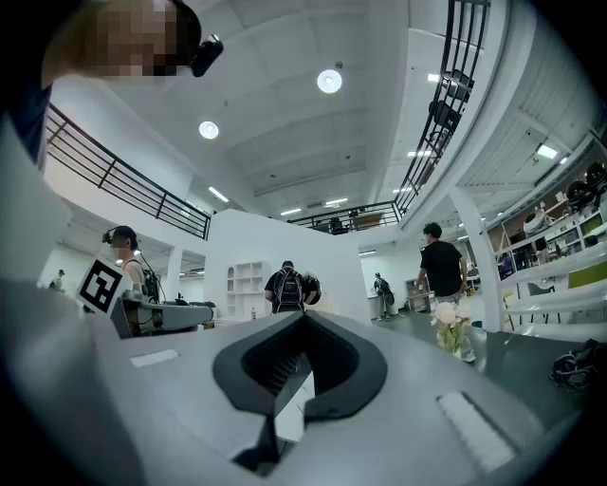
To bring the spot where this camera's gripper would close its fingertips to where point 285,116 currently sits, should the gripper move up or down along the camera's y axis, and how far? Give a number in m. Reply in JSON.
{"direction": "up", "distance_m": 3.987}

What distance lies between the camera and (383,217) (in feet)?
14.289

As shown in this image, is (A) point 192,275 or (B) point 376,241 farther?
(A) point 192,275

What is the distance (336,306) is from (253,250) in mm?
2124

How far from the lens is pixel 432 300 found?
11.714 ft

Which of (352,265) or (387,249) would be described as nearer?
(352,265)

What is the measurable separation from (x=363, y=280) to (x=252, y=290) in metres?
2.154

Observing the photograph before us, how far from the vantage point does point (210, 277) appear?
10.684 ft

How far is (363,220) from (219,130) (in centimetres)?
573.3

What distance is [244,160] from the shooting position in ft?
16.593

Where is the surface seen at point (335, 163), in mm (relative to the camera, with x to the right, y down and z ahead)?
(1228, -3204, 5506)

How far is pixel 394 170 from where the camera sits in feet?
18.252

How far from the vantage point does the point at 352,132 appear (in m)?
4.230

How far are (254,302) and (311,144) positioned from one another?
534.3 centimetres

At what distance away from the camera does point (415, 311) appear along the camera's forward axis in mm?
3622

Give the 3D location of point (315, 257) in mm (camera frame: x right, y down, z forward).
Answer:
(187, 336, 2778)

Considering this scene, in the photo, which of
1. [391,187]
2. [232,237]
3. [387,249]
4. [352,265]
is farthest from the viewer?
[391,187]

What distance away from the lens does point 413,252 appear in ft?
14.702

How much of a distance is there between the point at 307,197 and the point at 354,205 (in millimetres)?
2664

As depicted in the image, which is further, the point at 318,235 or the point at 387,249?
the point at 387,249

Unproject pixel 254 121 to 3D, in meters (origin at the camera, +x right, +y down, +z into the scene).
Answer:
(-1.647, -3.852, 3.688)

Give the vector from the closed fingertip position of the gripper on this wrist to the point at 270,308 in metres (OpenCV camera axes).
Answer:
(-0.659, 1.232, 2.437)

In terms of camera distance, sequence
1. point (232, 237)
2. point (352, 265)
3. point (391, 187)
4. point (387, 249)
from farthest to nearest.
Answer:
point (391, 187), point (387, 249), point (232, 237), point (352, 265)

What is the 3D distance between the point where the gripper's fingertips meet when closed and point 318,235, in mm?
2814

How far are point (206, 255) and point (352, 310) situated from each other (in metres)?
3.879

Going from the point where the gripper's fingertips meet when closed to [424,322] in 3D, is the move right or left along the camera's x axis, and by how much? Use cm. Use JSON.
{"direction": "right", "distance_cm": 285.6}

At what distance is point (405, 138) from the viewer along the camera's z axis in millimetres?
4086
